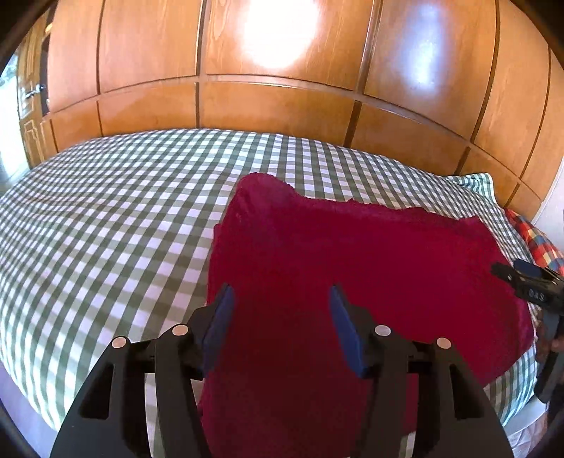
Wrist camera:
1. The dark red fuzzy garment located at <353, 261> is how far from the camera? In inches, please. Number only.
7.9
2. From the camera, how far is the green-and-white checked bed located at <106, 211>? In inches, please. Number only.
9.0
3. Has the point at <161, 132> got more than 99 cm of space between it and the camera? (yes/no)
No
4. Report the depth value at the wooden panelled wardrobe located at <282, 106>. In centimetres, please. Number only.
43.1
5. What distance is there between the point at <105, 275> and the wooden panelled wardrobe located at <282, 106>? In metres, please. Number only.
0.459
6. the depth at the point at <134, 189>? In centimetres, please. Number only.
27.1
